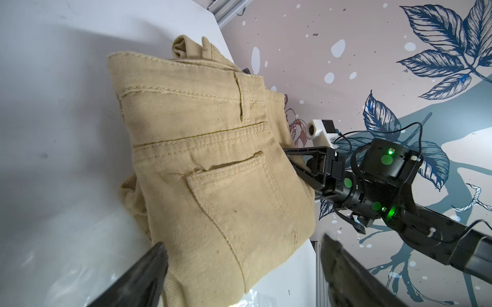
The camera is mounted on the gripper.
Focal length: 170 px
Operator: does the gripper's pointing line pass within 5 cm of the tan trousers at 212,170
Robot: Yes.
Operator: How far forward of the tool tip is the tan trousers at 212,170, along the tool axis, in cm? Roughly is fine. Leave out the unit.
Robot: 6
